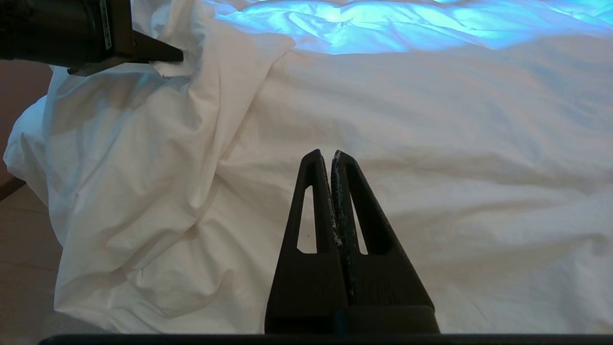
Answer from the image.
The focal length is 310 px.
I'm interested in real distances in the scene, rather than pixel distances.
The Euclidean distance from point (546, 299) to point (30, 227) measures 137.5 centimeters.
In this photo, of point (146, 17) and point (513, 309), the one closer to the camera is point (513, 309).
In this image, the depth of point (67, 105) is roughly 31.8 centimeters.
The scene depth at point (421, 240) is 29.3 centimeters.
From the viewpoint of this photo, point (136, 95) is 32.5 centimeters away.
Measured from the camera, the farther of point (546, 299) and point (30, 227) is point (30, 227).
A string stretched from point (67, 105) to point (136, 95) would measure 7.0 centimeters.
